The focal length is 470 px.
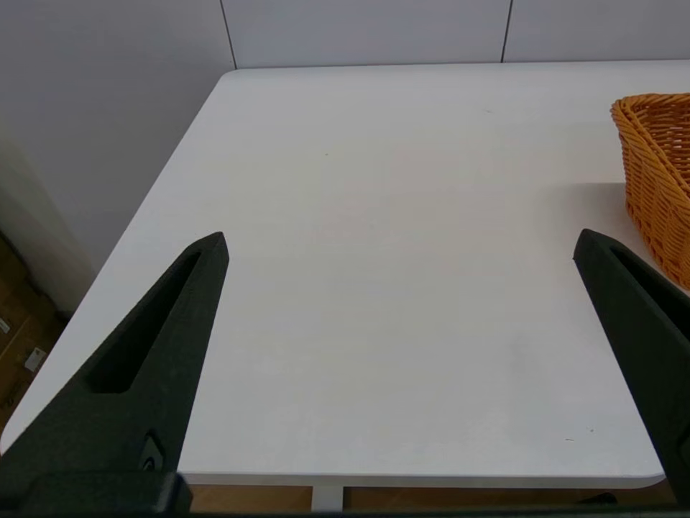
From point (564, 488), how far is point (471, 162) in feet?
1.080

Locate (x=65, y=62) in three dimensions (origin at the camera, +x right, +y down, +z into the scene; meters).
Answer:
(-0.411, -0.290, 0.710)

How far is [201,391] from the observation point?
310 mm

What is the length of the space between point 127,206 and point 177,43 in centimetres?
34.5

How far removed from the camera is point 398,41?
669 mm

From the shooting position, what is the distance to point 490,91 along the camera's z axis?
2.020ft

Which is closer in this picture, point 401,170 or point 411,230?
point 411,230

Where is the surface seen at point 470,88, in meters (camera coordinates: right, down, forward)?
(0.171, -0.232, 0.622)

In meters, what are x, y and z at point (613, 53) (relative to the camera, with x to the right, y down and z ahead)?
(0.397, -0.304, 0.661)

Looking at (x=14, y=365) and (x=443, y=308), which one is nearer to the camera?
(x=443, y=308)

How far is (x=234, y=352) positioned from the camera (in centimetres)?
33.2

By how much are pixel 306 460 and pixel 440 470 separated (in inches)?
3.08

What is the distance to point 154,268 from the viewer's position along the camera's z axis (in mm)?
397

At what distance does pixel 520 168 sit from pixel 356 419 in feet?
1.064

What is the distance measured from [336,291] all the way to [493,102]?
1.234ft

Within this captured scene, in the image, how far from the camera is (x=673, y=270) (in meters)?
0.339

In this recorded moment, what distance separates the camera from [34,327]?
1147 mm

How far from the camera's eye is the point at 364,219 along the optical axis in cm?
43.1

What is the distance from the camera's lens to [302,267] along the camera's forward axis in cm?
38.9

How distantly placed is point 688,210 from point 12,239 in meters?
1.223

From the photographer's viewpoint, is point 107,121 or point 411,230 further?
point 107,121

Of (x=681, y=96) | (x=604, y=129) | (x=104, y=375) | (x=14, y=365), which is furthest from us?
(x=14, y=365)

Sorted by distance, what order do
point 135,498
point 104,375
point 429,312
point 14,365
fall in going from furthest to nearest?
1. point 14,365
2. point 429,312
3. point 104,375
4. point 135,498
